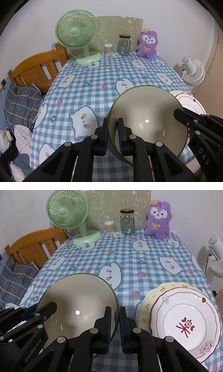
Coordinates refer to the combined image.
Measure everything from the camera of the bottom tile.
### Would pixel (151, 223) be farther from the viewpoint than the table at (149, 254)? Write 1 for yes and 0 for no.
1

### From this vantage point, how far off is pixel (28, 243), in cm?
Looks like 68.7 cm.

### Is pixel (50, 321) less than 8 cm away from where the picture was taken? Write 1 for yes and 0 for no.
0

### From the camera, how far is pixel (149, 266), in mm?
It's about 344 mm away.

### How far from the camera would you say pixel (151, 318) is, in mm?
Roughly 177 mm from the viewpoint.

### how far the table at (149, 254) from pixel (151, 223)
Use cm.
~20.7 cm

